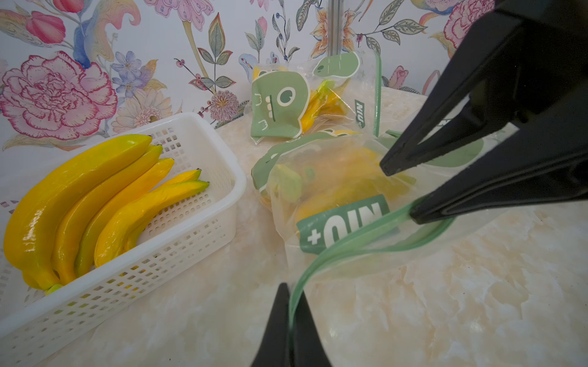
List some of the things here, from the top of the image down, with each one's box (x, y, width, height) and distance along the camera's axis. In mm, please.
yellow banana: [301, 79, 48, 54], 425 mm
white plastic basket: [0, 113, 246, 253], 356 mm
yellow banana: [51, 145, 112, 140], 248 mm
yellow banana: [74, 158, 100, 119], 302 mm
yellow banana: [124, 169, 77, 83], 377 mm
yellow banana: [94, 181, 115, 86], 250 mm

